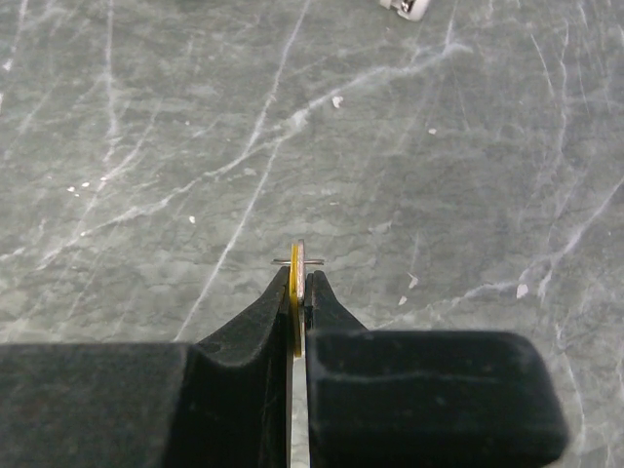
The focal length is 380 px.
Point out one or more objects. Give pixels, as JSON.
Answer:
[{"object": "yellow-orange key", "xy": [293, 261]}]

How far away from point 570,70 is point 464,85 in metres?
0.088

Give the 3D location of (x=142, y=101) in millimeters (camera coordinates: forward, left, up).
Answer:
(292, 136, 99)

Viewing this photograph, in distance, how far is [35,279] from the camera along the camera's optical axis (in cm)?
26.8

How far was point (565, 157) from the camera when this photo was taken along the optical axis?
11.39 inches

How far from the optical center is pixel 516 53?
0.304 metres

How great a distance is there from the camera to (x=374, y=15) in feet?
1.011

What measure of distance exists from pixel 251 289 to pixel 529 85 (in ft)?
0.873

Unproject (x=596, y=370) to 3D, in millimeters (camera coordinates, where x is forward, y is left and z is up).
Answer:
(262, -191, -97)

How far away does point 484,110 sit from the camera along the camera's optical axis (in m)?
0.295

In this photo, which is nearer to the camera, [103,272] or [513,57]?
[103,272]

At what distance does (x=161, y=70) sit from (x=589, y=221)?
1.131ft

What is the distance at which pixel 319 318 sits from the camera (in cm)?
10.0

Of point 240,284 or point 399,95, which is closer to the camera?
point 240,284

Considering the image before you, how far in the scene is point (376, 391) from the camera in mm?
39

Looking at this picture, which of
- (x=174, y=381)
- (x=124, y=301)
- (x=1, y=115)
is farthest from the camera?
(x=1, y=115)

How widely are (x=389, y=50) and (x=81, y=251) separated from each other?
0.277m

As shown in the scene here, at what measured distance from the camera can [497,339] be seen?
4.2 cm
